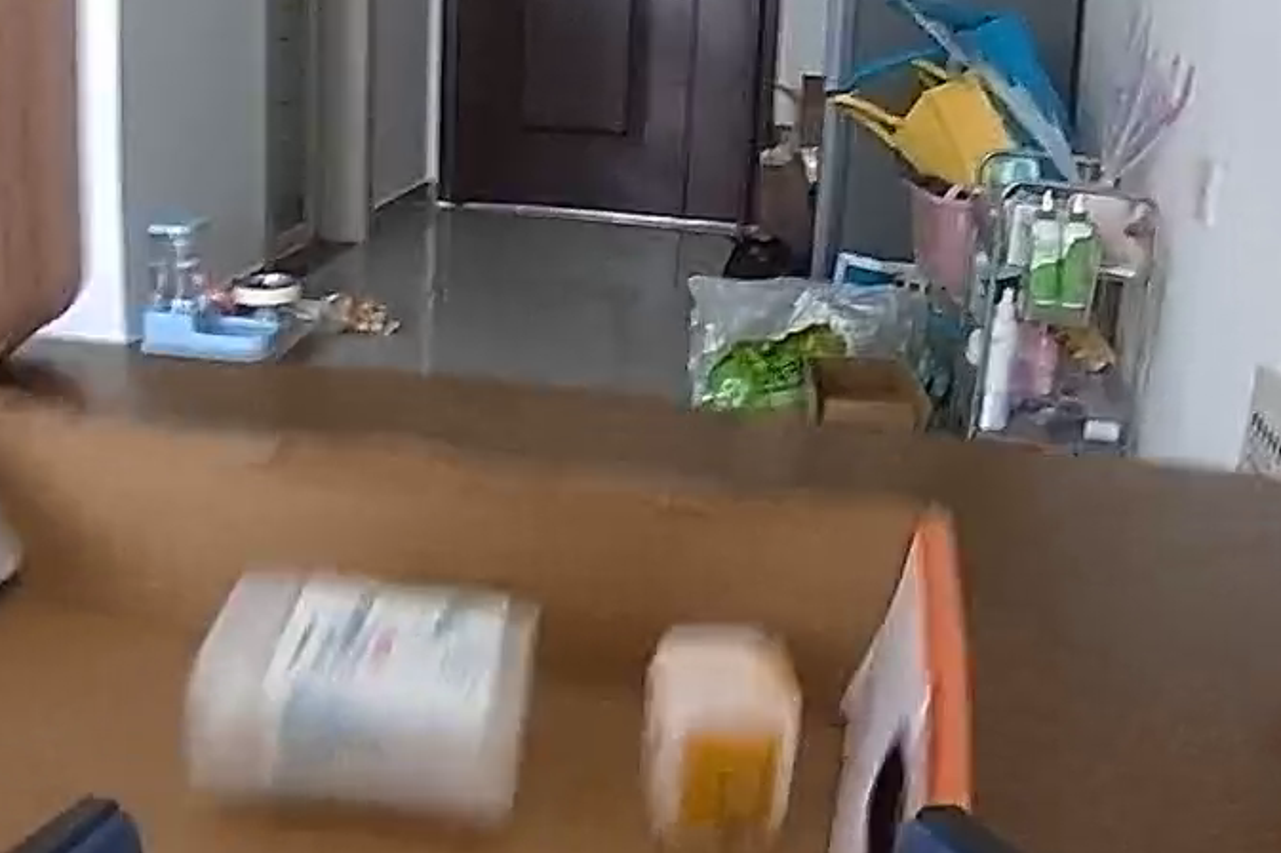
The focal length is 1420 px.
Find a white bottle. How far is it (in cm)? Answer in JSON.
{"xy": [360, 709], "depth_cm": 34.7}
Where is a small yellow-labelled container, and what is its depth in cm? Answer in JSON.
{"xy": [722, 756], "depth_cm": 34.4}
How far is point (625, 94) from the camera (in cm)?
484.1
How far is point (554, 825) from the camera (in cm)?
36.6
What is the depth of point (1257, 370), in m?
1.487
